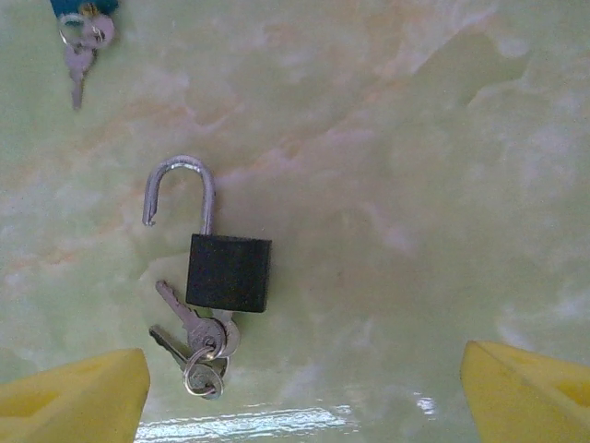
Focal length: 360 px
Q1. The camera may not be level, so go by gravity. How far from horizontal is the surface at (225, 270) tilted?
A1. 2°

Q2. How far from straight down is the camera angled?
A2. 3°

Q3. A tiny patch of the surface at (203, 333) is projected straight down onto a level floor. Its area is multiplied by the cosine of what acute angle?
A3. 3°

